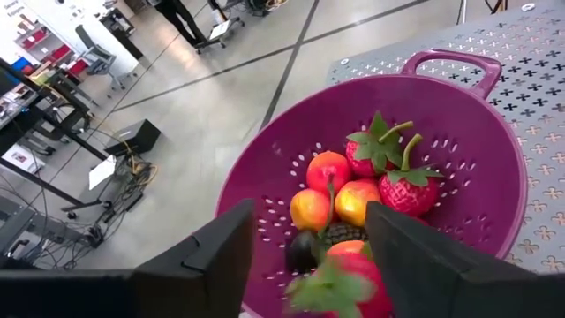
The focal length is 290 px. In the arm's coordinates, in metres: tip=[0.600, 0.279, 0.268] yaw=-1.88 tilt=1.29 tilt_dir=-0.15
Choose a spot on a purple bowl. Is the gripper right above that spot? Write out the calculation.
Purple bowl: at (477, 151)
Spot straight below the gripper: (347, 258)
Gap right in the picture ≈ 0.072 m
Gap up in the picture ≈ 0.035 m
Picture right, in the arm's axes = (cos(yaw), sin(yaw)) = (cos(-1.88), sin(-1.88)) = (-0.304, -0.953)
Picture up, in the arm's axes = (-sin(yaw), cos(yaw)) = (0.953, -0.304)
Move = gap right * picture right + gap up * picture up = 0.072 * (-0.304, -0.953) + 0.035 * (0.953, -0.304) = (0.011, -0.079) m
Goal = tip + move = (0.600, 0.279) + (0.011, -0.079) = (0.611, 0.200) m
Length of the move = sqrt(0.011^2 + (-0.079)^2) = 0.080 m
Lined up (within 0.02 m)? 0.080 >= 0.02, so no
